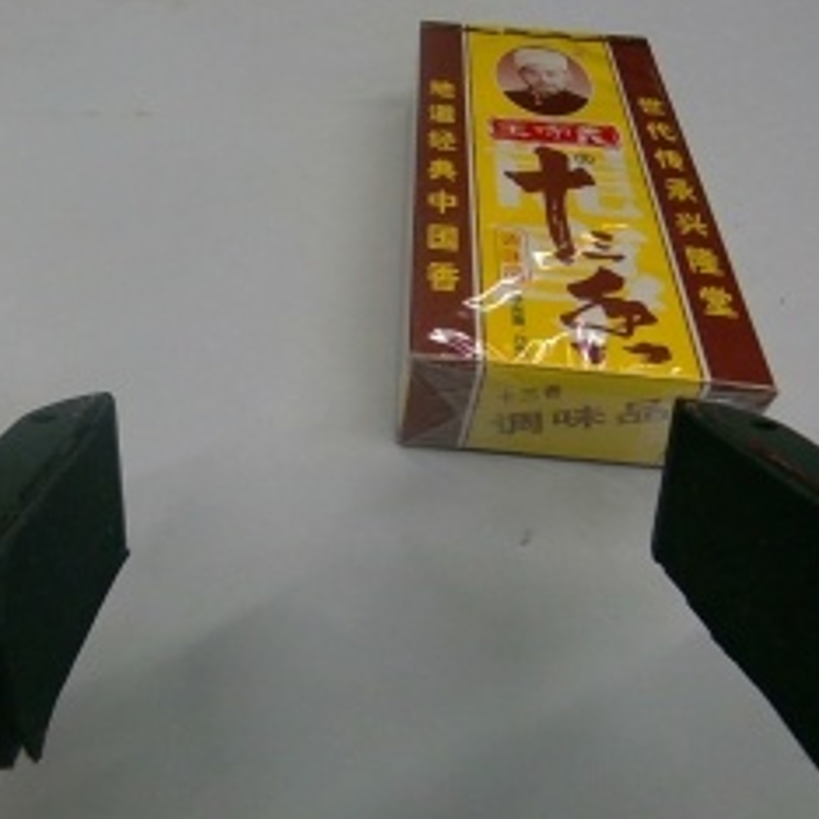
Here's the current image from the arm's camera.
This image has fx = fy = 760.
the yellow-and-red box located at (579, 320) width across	2 inches.
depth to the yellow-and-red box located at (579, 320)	5 inches.
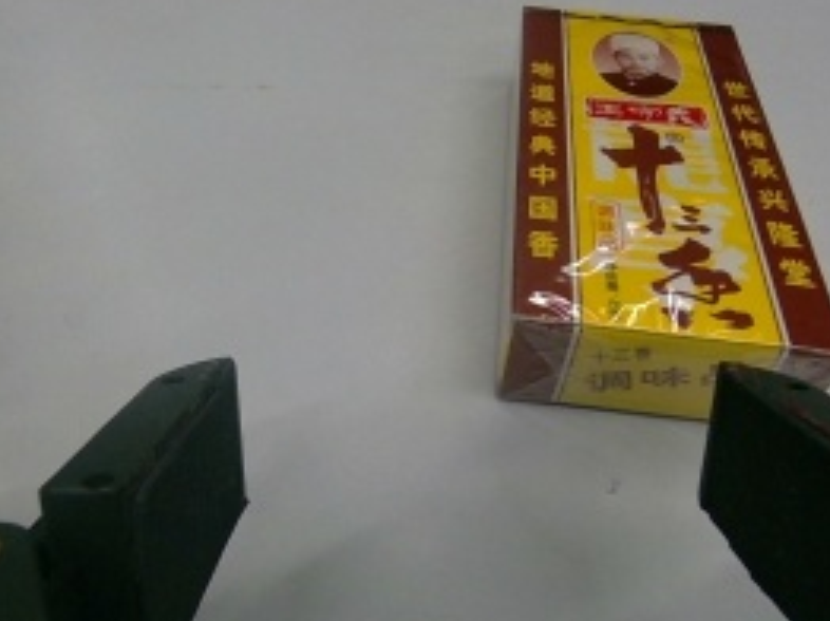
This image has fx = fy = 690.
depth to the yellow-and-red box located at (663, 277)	5 inches.
